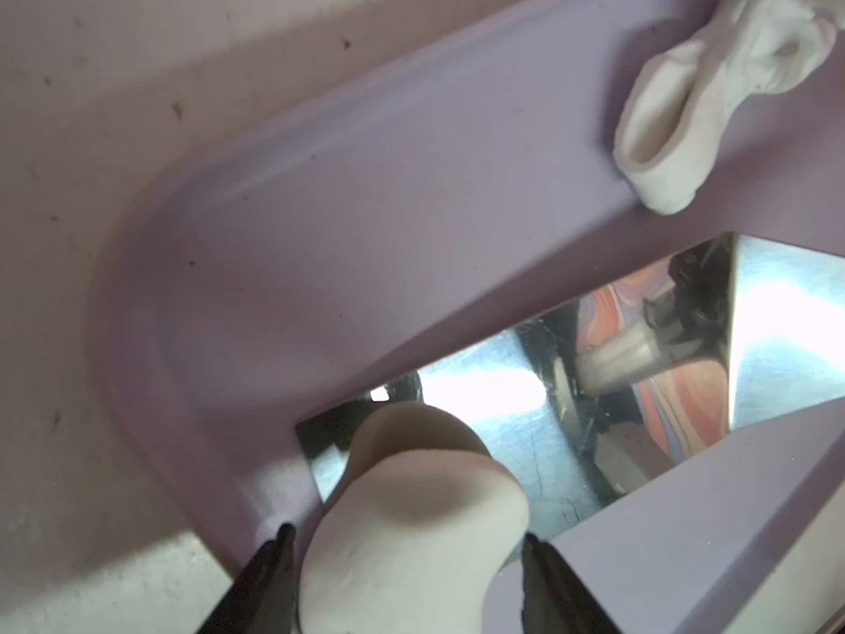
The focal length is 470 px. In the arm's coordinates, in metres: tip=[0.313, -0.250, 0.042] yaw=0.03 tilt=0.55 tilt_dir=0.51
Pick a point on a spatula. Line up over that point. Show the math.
Spatula: pixel (671, 365)
Where the gripper would land: (403, 569)
Offset right in the image ≈ 0.092 m
Offset up in the image ≈ 0.024 m
Image right, in the arm's axes = (cos(yaw), sin(yaw)) = (cos(0.03), sin(0.03)) = (1.000, 0.030)
Image up, in the arm's axes = (-sin(yaw), cos(yaw)) = (-0.030, 1.000)
Move = offset right × image right + offset up × image up = 0.092 × (1.000, 0.030) + 0.024 × (-0.030, 1.000) = (0.091, 0.027) m
New position = tip + move = (0.313, -0.250) + (0.091, 0.027) = (0.404, -0.223) m
Distance to move = √(0.091² + 0.027²) = 0.095 m
Lined up already (within 0.02 m)? 0.095 ≥ 0.02, so no
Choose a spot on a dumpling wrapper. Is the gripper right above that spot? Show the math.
Dumpling wrapper: pixel (405, 587)
Where the gripper would land: (403, 569)
Offset right in the image ≈ -0.002 m
Offset up in the image ≈ 0.001 m
Image right, in the arm's axes = (cos(yaw), sin(yaw)) = (cos(0.03), sin(0.03)) = (1.000, 0.030)
Image up, in the arm's axes = (-sin(yaw), cos(yaw)) = (-0.030, 1.000)
Move = offset right × image right + offset up × image up = -0.002 × (1.000, 0.030) + 0.001 × (-0.030, 1.000) = (-0.002, 0.001) m
New position = tip + move = (0.313, -0.250) + (-0.002, 0.001) = (0.311, -0.249) m
Distance to move = √((-0.002)² + 0.001²) = 0.002 m
Lined up (within 0.02 m)? 0.002 < 0.02, so yes
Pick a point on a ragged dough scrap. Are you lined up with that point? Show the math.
Ragged dough scrap: pixel (765, 62)
Where the gripper would land: (403, 569)
Offset right in the image ≈ 0.113 m
Offset up in the image ≈ 0.103 m
Image right, in the arm's axes = (cos(yaw), sin(yaw)) = (cos(0.03), sin(0.03)) = (1.000, 0.030)
Image up, in the arm's axes = (-sin(yaw), cos(yaw)) = (-0.030, 1.000)
Move = offset right × image right + offset up × image up = 0.113 × (1.000, 0.030) + 0.103 × (-0.030, 1.000) = (0.110, 0.106) m
New position = tip + move = (0.313, -0.250) + (0.110, 0.106) = (0.423, -0.144) m
Distance to move = √(0.110² + 0.106²) = 0.153 m
Lined up (within 0.02 m)? 0.153 ≥ 0.02, so no
